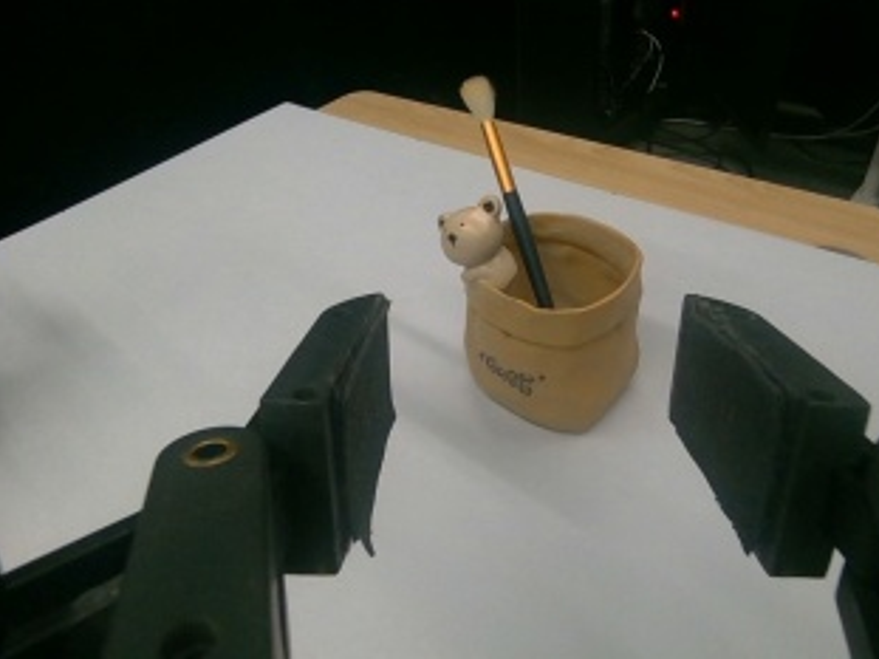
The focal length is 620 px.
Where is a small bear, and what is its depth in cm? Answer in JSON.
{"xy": [470, 227], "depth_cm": 25.3}
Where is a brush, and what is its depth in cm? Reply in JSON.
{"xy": [479, 94], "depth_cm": 28.4}
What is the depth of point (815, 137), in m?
1.794
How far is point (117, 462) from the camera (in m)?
0.312
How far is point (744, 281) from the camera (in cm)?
35.8
